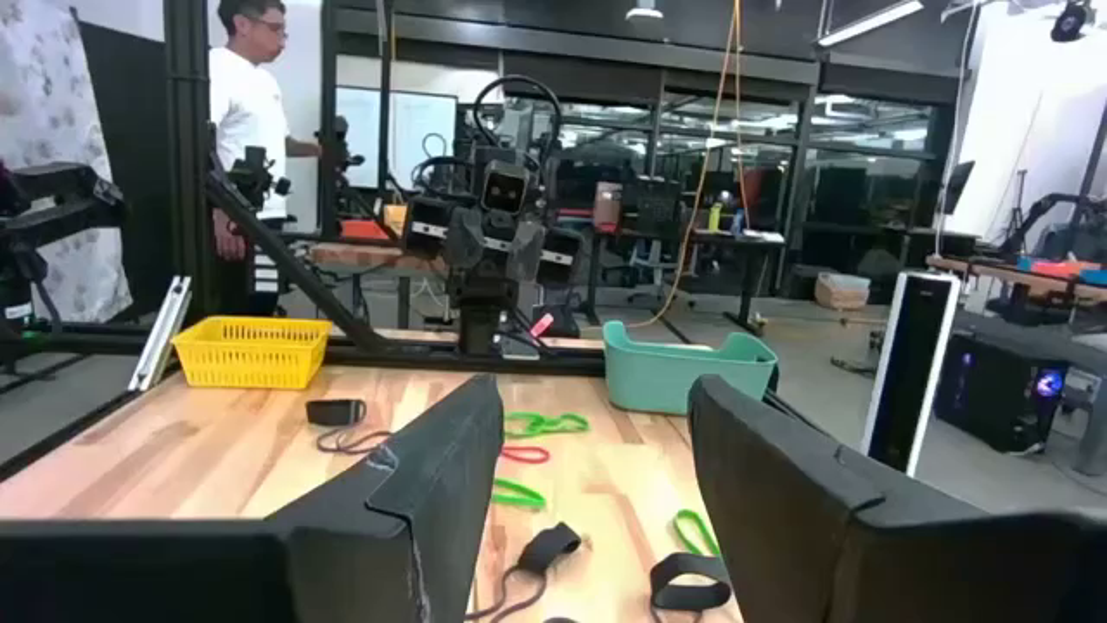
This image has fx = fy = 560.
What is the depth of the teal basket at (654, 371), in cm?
63.6
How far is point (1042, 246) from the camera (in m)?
2.98
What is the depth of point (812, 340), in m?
4.26
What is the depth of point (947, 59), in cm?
397.6
